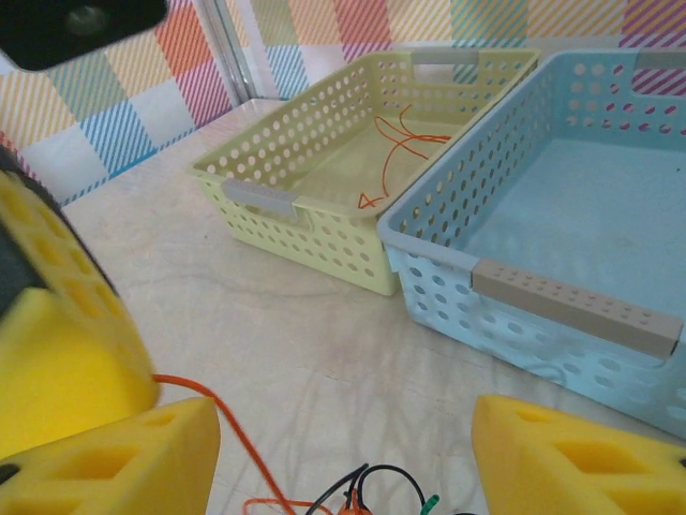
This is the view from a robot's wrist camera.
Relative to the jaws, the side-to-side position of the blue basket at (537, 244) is fifteen centimetres to the right.
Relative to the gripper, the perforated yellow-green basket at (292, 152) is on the left.
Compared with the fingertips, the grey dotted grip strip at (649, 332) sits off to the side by eleven centimetres to the right.
